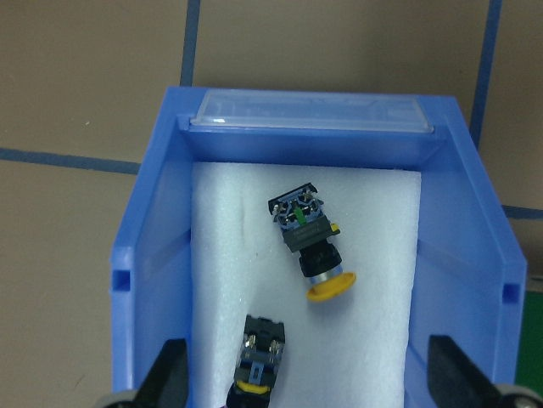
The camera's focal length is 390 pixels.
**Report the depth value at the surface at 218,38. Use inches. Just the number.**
12.1

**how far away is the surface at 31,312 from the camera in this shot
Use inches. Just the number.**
12.8

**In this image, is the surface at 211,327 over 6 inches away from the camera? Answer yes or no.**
yes

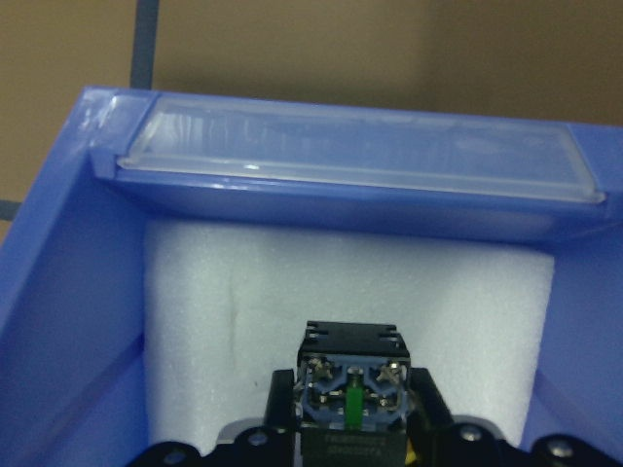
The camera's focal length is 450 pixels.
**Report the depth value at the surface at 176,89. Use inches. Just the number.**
8.1

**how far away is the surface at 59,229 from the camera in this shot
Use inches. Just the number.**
5.3

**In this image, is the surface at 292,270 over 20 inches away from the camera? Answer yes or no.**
no

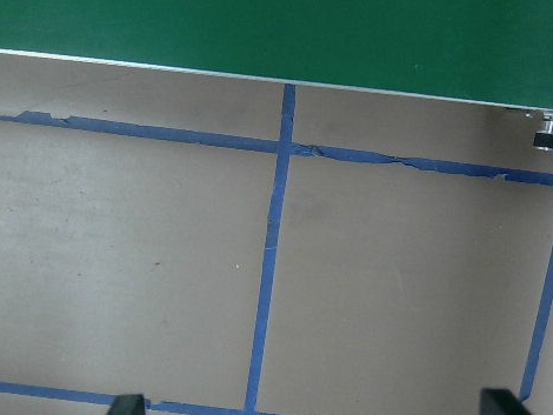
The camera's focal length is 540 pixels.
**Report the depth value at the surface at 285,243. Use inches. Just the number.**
17.8

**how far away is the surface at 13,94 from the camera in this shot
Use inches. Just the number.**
17.0

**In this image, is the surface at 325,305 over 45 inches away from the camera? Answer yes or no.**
no

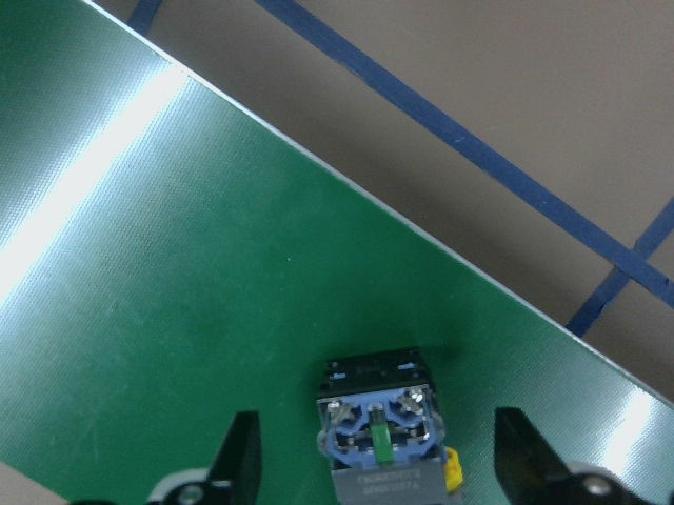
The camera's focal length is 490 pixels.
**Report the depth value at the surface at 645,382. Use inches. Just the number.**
9.2

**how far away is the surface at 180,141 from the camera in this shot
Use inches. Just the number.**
6.0

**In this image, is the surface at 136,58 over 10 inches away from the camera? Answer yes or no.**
no

